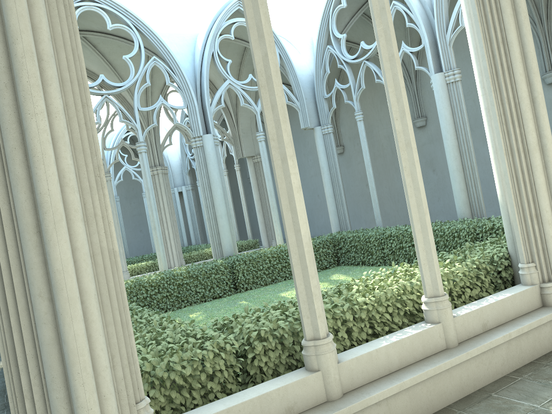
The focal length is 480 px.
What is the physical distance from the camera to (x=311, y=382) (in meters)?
3.43

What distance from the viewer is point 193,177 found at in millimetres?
30397

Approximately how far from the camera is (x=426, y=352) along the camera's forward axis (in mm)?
3994

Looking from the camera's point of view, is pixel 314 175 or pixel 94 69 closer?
pixel 94 69

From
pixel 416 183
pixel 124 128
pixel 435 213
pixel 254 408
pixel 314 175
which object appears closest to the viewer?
pixel 254 408

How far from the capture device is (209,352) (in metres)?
3.53

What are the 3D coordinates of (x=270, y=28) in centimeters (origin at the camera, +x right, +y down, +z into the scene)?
(-4, -136, 364)

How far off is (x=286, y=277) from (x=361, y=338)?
26.1 feet

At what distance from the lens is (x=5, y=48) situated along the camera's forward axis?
2.57m

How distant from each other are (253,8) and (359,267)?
9.14 meters

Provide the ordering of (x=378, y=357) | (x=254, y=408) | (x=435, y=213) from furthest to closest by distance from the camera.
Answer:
(x=435, y=213) > (x=378, y=357) > (x=254, y=408)

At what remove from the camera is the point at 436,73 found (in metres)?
10.4

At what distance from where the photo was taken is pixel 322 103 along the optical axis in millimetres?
14095

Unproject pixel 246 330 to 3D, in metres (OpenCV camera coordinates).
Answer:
(-0.24, 0.99, 3.83)

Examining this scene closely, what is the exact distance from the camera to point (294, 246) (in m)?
3.55

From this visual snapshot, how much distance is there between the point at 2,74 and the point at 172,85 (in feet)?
32.5

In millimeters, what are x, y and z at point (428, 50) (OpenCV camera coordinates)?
(3334, -3416, 10428)

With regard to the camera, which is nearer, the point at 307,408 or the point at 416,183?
the point at 307,408

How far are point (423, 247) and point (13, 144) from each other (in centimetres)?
322

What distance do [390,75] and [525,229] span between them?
2.18 metres

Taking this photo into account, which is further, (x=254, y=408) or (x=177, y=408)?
(x=177, y=408)

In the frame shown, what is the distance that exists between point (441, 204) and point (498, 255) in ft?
37.6

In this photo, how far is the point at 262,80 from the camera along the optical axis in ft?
11.7
